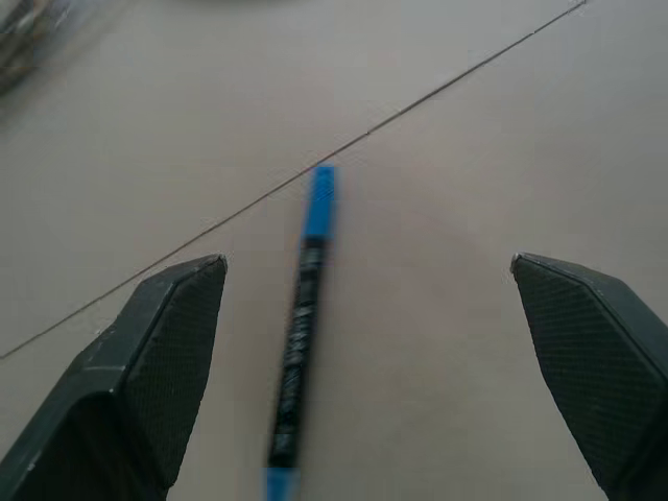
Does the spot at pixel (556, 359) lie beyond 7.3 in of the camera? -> Nope.
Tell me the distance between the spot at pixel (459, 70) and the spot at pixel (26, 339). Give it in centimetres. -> They're about 22.7 cm apart.
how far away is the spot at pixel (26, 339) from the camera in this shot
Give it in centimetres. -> It's 17.6 cm away.
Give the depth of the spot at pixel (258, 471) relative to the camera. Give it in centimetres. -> The camera is 13.5 cm from the spot at pixel (258, 471).
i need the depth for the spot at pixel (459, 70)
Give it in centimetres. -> Looks like 18.7 cm.
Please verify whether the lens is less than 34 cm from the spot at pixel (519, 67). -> Yep.
